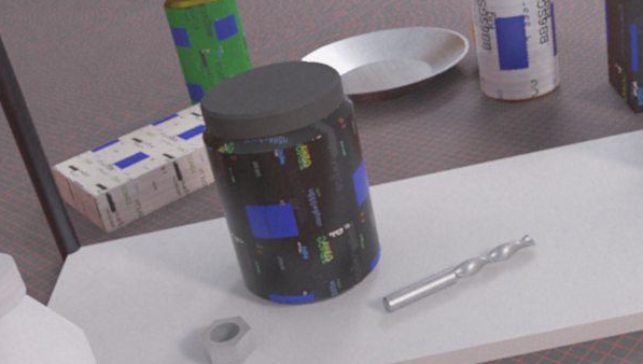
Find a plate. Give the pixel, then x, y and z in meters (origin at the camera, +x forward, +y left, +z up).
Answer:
[391,60], at (0.837, -0.072, 0.124)

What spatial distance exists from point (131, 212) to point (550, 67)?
361 mm

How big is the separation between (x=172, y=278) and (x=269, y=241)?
0.11m

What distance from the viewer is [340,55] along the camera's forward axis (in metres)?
0.85

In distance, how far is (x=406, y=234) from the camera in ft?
1.71

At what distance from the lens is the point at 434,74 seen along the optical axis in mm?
721

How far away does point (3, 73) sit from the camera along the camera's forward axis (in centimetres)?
52.6

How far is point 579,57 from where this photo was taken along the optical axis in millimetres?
754

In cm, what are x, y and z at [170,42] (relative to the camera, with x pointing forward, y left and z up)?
(108.7, 20.0, 18.5)

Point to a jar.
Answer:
(292, 181)

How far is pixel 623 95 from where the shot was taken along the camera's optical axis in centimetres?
65.3

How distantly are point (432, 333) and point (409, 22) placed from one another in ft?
1.95

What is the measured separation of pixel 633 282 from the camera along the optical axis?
432mm

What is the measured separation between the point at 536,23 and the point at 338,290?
316 mm

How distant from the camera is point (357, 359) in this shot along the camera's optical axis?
1.384 feet

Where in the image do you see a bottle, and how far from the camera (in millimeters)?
(14, 354), 302 millimeters

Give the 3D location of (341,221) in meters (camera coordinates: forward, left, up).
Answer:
(0.452, -0.011, -0.022)

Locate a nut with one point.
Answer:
[227,343]
